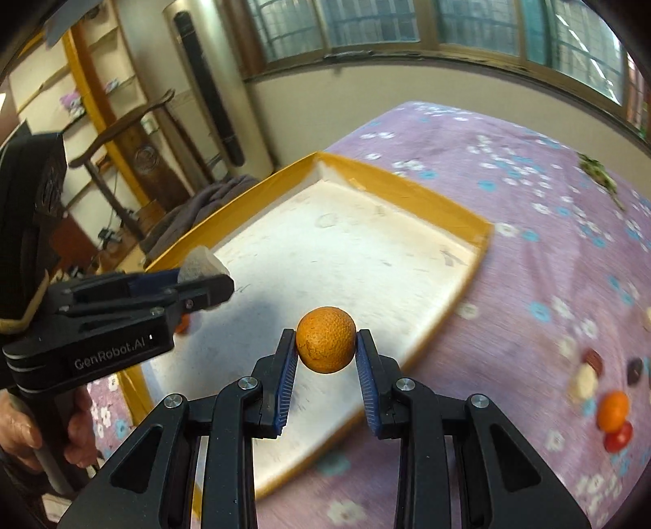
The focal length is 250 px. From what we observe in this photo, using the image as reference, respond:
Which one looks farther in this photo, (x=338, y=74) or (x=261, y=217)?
(x=338, y=74)

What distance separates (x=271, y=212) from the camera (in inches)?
11.49

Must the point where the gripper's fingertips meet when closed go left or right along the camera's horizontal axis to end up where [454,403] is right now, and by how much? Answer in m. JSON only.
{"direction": "right", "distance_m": 0.043}

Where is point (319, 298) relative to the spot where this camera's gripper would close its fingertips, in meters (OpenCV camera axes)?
(-0.005, -0.014, 0.081)

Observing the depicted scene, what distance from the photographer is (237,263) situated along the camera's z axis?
0.251 m

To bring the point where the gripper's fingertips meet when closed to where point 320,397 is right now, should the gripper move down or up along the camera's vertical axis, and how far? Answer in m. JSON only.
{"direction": "down", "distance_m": 0.051}

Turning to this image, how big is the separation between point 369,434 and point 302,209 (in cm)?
23.8

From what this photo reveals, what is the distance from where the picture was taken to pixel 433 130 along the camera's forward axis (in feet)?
1.226

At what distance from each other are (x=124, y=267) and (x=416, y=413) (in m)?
1.670

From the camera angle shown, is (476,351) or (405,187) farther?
(405,187)

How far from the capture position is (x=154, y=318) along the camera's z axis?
81 mm

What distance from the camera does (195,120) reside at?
1.410m

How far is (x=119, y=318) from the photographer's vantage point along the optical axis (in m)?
0.075

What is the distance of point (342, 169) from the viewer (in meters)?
0.280

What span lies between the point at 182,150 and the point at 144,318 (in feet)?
6.208

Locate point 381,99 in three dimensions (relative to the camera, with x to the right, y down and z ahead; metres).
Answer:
(0.310, -0.927, 1.088)

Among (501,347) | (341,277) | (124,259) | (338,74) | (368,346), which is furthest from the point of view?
(124,259)

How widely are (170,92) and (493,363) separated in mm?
1085

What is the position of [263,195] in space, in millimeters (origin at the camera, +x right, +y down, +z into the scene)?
(-69, -88, 276)

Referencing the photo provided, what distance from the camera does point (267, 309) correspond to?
8.32 inches

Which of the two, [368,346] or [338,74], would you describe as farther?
[338,74]

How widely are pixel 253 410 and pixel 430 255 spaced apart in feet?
0.649

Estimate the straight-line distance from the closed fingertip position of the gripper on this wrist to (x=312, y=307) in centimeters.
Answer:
7.7

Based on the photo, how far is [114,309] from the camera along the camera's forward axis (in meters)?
0.083

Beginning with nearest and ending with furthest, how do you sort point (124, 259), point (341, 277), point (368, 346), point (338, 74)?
point (368, 346) → point (341, 277) → point (338, 74) → point (124, 259)

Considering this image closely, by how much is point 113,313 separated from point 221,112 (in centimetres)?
175.8

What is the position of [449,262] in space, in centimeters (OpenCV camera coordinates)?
(11.4, -0.8, 20.6)
